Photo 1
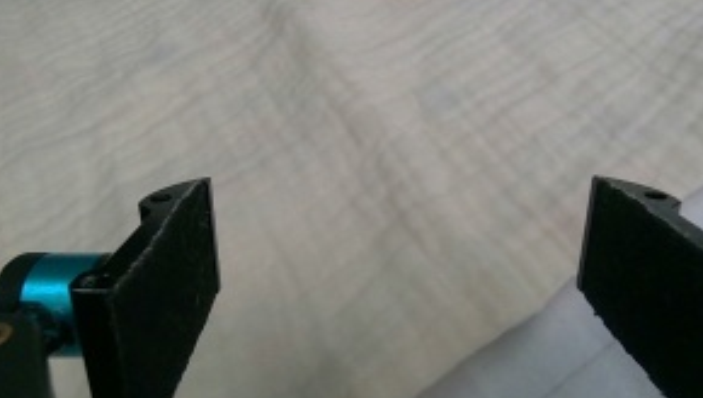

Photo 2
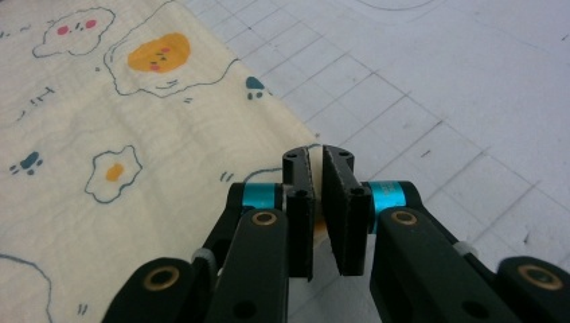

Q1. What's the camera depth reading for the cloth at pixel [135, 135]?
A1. 150 mm, roughly.

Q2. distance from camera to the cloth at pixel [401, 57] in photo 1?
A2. 189 mm or so.

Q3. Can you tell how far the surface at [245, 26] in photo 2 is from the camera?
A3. Somewhere near 177 mm.

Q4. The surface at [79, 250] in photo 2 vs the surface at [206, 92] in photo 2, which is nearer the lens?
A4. the surface at [79, 250] in photo 2

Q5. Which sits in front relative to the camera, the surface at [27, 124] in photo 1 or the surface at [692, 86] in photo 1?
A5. I'd say the surface at [692, 86] in photo 1.

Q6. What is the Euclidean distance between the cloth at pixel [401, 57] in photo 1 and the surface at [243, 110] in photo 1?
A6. My estimate is 59 mm.

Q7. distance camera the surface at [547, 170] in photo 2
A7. Estimated at 105 mm.

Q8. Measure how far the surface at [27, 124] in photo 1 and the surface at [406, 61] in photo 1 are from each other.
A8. 146 mm or so.

